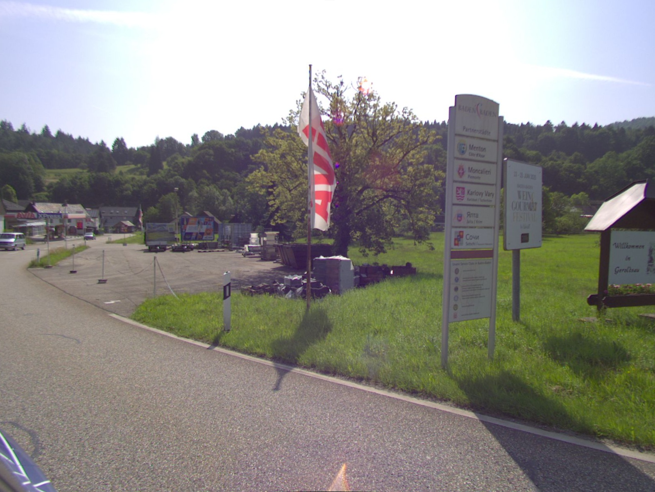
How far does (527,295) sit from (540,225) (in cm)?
7461

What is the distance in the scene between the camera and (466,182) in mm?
4911

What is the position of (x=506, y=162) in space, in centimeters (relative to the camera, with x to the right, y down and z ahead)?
(230, -104, 522)

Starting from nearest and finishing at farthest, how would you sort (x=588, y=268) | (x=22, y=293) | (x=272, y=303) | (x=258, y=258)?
(x=272, y=303), (x=22, y=293), (x=588, y=268), (x=258, y=258)

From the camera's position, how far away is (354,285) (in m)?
12.8

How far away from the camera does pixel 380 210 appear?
81.0 feet

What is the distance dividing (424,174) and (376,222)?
3643mm

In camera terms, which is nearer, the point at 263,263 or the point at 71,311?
the point at 71,311

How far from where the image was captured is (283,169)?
2262cm

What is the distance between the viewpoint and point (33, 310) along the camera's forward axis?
1054 cm

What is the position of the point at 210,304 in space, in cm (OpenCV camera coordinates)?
(-310, 150, 1091)

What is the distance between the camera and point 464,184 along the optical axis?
16.1 feet

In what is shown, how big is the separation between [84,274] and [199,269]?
604 cm

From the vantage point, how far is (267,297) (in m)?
11.3

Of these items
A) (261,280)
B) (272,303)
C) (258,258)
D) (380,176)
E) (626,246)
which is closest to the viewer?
(626,246)

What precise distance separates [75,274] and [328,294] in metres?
18.5

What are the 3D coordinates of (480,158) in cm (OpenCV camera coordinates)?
(189, -104, 500)

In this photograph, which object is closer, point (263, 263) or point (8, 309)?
point (8, 309)

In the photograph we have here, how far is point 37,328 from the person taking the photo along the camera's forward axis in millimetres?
8201

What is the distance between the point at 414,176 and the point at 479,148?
1735 centimetres

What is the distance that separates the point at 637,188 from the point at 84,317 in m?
11.9

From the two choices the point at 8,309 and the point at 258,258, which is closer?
the point at 8,309

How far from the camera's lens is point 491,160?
5.13m
